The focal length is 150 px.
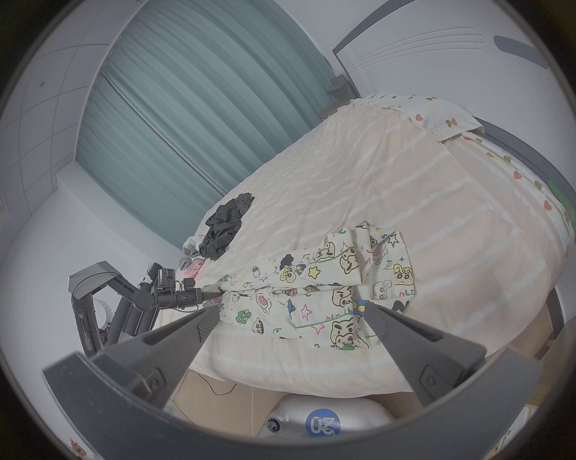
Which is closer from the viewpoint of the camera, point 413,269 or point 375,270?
point 413,269

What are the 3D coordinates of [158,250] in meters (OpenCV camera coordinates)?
(-2.207, 0.347, 2.175)

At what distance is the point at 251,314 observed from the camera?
1.148 feet

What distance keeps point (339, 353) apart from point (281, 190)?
66.6cm

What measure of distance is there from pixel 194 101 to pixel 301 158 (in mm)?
1335

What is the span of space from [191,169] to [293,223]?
1.727 m

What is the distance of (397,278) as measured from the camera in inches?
8.66

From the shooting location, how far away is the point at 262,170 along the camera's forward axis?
1.250m

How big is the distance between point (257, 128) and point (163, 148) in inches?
44.73

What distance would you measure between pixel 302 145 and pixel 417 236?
3.225ft

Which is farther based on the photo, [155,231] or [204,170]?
[155,231]

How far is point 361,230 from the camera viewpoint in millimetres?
267

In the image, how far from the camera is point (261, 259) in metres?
0.490

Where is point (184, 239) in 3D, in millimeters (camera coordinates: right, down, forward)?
(-1756, 156, 2338)

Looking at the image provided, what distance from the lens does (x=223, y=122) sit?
50.73 inches

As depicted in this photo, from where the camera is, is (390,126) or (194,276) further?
(194,276)

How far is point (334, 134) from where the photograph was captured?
0.607 metres

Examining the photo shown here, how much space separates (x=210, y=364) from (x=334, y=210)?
1.955 feet

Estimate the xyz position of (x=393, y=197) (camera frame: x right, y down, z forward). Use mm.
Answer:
(238, -74, 305)

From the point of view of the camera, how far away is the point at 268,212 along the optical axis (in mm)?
671

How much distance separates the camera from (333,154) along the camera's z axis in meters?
0.581

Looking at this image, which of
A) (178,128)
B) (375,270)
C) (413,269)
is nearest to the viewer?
(413,269)

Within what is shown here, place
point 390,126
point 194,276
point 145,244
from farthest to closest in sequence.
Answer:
point 145,244, point 194,276, point 390,126
